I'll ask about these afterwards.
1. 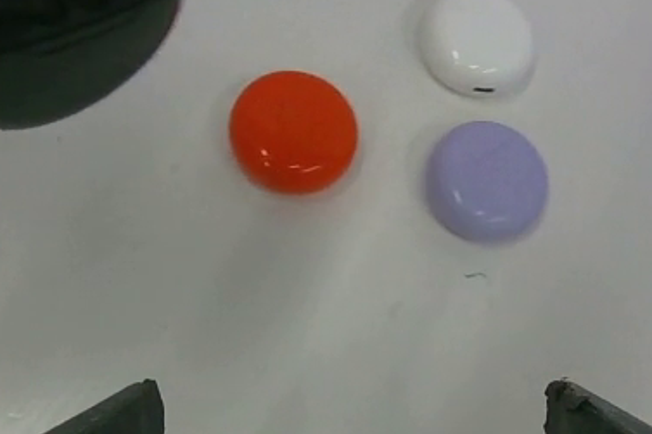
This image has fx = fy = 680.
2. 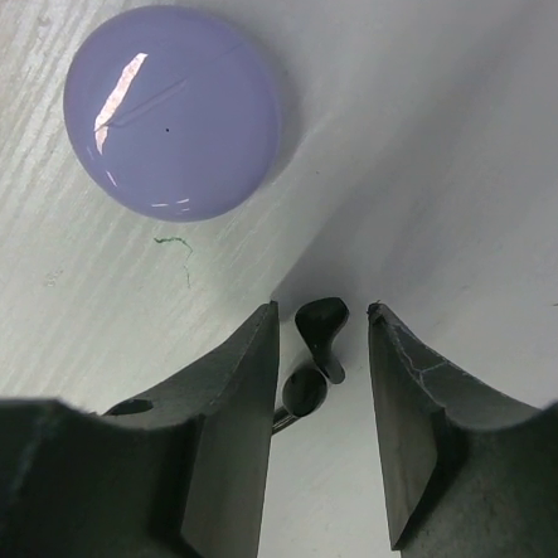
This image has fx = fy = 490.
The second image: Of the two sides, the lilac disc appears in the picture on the left.
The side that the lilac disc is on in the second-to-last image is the right.
